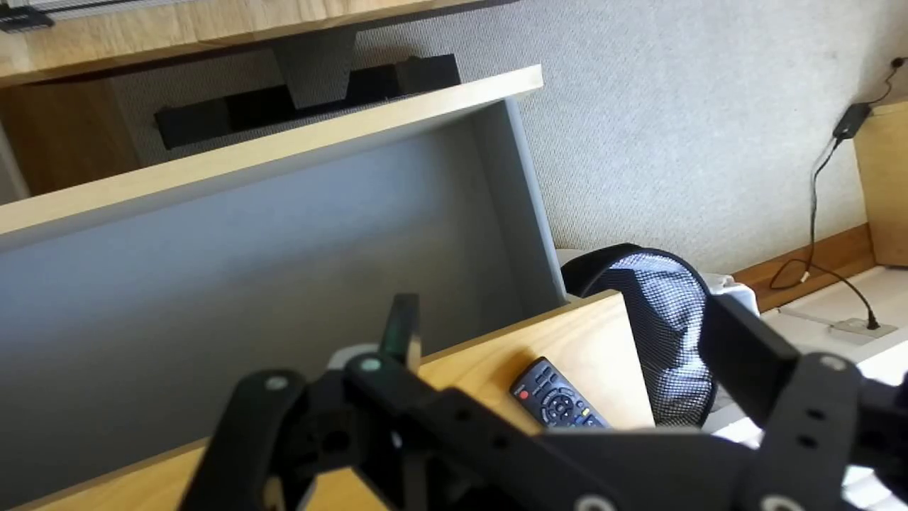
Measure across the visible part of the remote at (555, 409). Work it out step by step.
Real span: about 5.0 cm
Edges: (540, 424), (576, 389)
Apparent span = sqrt((576 - 540)^2 + (424 - 389)^2) = 50 px
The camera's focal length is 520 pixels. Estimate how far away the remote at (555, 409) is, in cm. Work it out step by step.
Depth = focal length * real span / apparent span = 520 * 5.0 / 50 = 52.0 cm
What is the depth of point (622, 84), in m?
1.284
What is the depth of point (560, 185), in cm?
127.6
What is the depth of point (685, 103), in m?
1.332
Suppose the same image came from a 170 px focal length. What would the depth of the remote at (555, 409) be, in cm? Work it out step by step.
Depth = focal length * real span / apparent span = 170 * 5.0 / 50 = 17.0 cm
